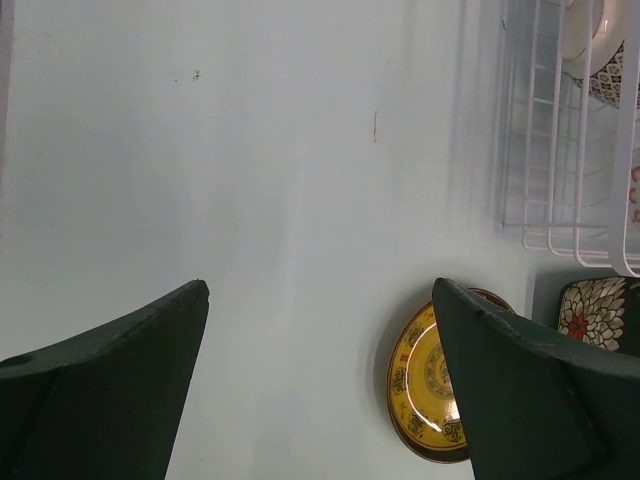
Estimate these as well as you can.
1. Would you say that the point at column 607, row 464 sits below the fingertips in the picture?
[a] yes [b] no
[a] yes
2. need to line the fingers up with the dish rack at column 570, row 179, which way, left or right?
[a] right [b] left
[a] right
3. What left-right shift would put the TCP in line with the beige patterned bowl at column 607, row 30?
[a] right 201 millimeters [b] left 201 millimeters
[a] right 201 millimeters
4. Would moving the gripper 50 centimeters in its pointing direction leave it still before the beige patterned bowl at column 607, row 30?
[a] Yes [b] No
[b] No
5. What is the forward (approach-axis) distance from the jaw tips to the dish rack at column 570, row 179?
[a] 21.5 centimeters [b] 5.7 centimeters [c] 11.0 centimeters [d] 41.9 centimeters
[a] 21.5 centimeters
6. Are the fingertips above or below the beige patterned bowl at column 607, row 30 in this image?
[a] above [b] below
[b] below
